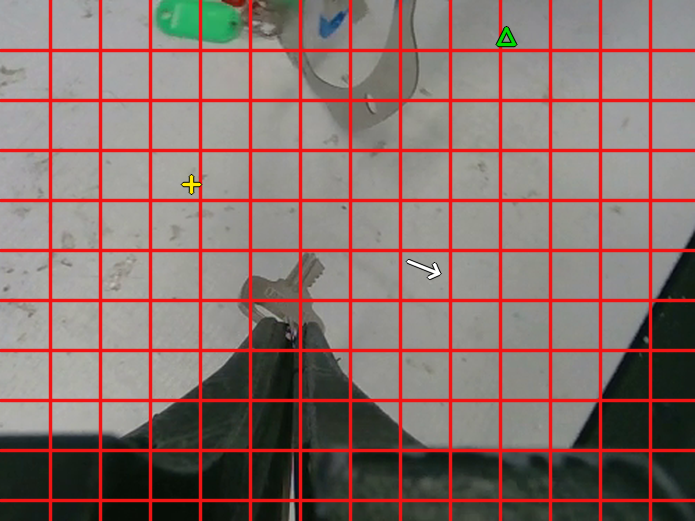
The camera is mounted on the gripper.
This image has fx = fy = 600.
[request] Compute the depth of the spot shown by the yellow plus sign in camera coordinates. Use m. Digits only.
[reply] 0.310
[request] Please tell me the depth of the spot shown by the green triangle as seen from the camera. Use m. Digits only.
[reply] 0.339
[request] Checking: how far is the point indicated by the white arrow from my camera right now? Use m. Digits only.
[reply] 0.303
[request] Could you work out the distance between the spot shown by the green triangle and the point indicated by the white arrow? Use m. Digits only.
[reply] 0.142
